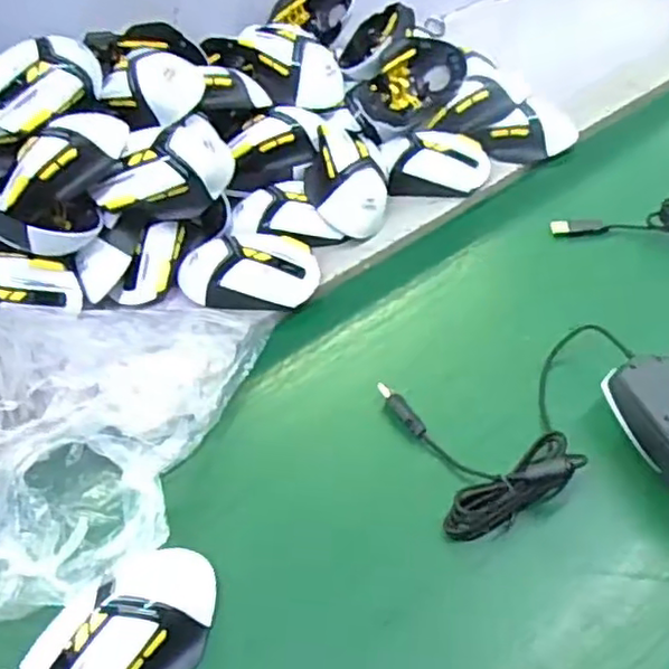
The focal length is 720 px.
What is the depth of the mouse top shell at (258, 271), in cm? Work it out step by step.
Opposite edges: (177, 272), (320, 272)
True size ~ 12.1 cm
Apparent size = 320 - 177 = 143 px
Distance from the camera = focal length * true size / apparent size = 720 * 12.1 / 143 = 60.9 cm
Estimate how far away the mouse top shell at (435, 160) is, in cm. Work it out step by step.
Opposite edges: (379, 163), (491, 163)
True size ~ 10.6 cm
Apparent size = 491 - 379 = 112 px
Distance from the camera = focal length * true size / apparent size = 720 * 10.6 / 112 = 68.1 cm
